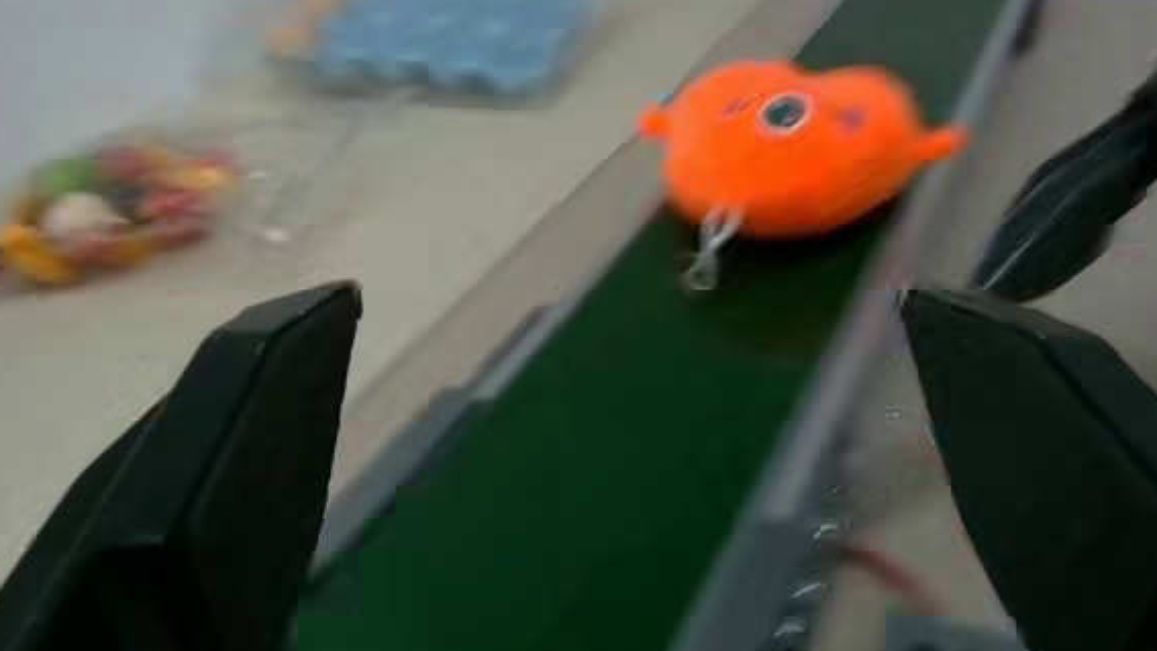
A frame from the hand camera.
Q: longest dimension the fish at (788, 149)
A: 102mm end to end.
